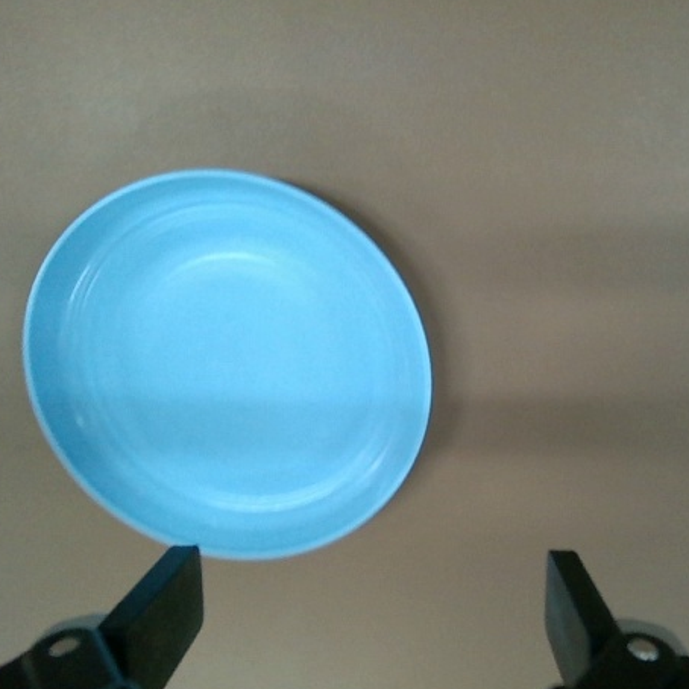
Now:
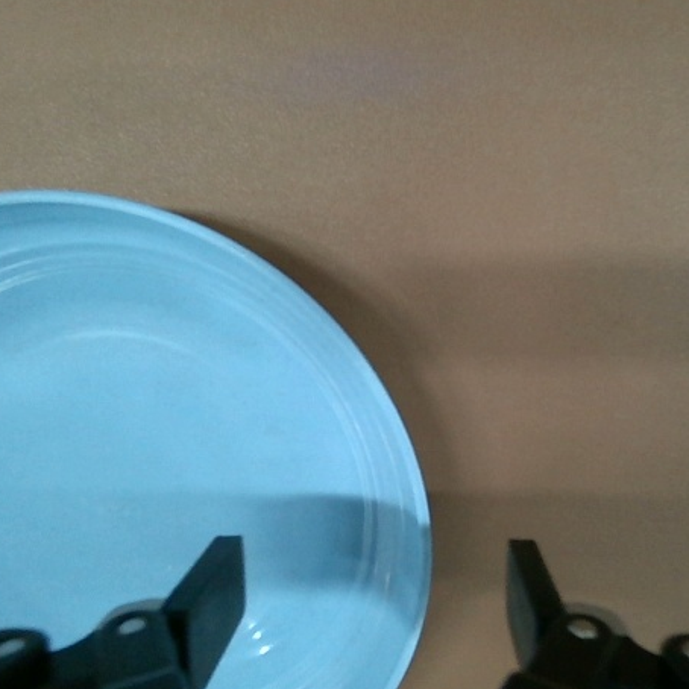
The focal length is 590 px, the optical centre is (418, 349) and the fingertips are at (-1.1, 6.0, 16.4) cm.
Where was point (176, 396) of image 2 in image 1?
[275, 300]
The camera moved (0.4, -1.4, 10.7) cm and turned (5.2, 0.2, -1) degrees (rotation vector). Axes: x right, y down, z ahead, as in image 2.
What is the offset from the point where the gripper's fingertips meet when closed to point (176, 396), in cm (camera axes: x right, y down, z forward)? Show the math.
Match in image 1: (275, 300)
Lens distortion: small
Corrected for the turn = (275, 300) rotated by (-5.2, -0.2, 1) degrees = (274, 351)
Shift in x = 274 - 176 = 98 px
Pixels from centre = 274 - 418 = -144 px
Depth = (focal length · move right - pixels from centre · move ahead) / shift = (590 · 0.4 - (-144) · 10.7) / 98 = (236 - (-1540.8)) / 98 = 1776.8 / 98 = 18.1 cm
Right of the camera = (x - centre x) · depth / focal length = (176 - 418) · 18.1 / 590 = -7.4 cm
Down from the camera = (y - centre y) · depth / focal length = (396 - 349) · 18.1 / 590 = 1.4 cm
Offset = (right, down, depth) - fingertips = (-7.4, 1.4, 18.1) - (-1.1, 6.0, 16.4) = (-6.3, -4.6, 1.7) cm
If I closed now, would that point be between the fingertips? no
